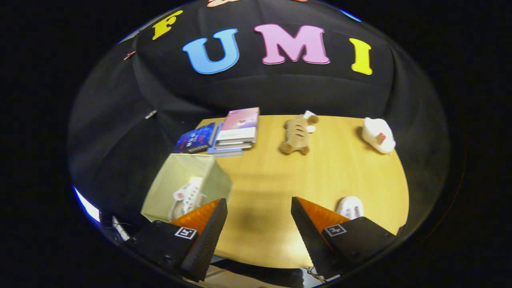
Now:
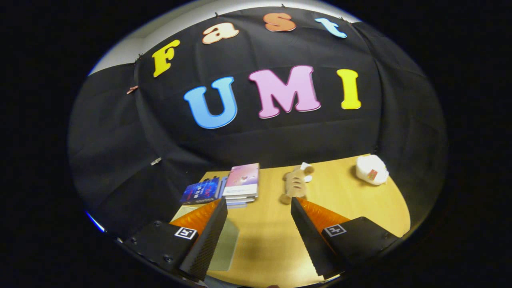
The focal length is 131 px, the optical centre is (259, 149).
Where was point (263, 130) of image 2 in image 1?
[266, 76]
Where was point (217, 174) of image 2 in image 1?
[214, 120]
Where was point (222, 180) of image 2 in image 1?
[218, 126]
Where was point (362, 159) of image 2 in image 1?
[370, 120]
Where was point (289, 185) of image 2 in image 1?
[291, 132]
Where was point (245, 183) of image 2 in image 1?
[242, 126]
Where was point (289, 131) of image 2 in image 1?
[294, 79]
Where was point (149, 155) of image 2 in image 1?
[144, 110]
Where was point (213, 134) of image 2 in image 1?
[211, 79]
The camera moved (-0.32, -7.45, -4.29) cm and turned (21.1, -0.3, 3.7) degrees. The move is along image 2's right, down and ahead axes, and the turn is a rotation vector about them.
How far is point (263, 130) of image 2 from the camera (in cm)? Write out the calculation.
In image 1: (266, 76)
Lens distortion: too large to triangulate
Estimated depth ≈ 75.3 cm
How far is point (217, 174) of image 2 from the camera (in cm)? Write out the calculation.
In image 1: (214, 120)
Lens distortion: too large to triangulate
Estimated depth ≈ 85.7 cm
